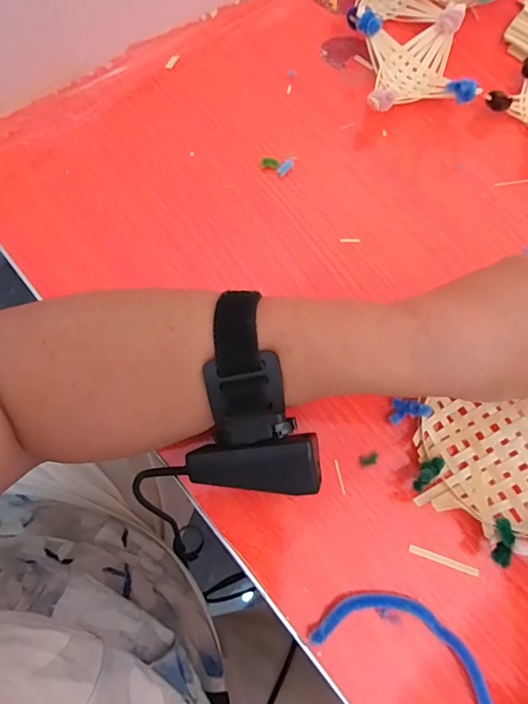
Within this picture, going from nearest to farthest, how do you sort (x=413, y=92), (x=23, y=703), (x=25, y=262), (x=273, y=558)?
(x=23, y=703)
(x=273, y=558)
(x=25, y=262)
(x=413, y=92)

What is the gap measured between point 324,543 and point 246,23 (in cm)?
40.4

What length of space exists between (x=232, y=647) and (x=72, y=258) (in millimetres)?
409

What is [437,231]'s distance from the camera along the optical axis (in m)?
0.316

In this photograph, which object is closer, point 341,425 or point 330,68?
point 341,425

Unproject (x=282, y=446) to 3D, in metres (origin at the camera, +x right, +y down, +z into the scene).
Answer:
(0.009, 0.048, 0.228)

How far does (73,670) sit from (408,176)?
1.168 ft

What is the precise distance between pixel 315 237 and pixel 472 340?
5.81 inches

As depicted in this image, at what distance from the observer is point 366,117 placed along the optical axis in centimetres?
33.9

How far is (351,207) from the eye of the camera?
318 millimetres

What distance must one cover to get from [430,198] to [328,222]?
82 mm

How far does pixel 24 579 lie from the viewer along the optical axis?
27.0 centimetres

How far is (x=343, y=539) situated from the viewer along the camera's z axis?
26.3 centimetres

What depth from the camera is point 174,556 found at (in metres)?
0.424

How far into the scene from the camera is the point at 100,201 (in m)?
0.305

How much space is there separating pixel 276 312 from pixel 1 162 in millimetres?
260

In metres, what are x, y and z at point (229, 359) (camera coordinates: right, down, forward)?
(-0.016, 0.003, 0.204)

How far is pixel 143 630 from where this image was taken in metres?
0.293

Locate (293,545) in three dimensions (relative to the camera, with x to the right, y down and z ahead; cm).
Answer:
(1.7, 11.2, 26.1)

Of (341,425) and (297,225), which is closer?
(341,425)

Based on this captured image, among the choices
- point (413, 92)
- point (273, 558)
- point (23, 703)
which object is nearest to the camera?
point (23, 703)

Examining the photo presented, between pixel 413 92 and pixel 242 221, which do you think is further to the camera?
pixel 413 92

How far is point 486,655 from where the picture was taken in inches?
10.02
